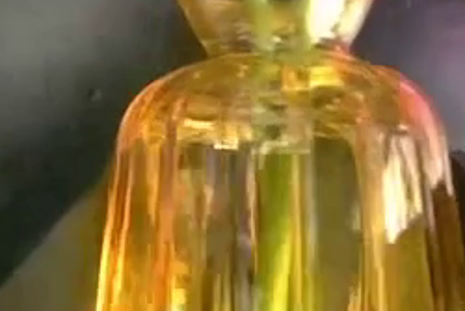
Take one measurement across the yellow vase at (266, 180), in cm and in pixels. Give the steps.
Actual size ~ 5.0 cm
Edges: (112, 180), (449, 180)
Apparent size = 449 - 112 = 337 px
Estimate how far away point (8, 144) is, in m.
0.115
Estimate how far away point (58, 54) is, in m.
0.118
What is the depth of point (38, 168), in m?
0.116
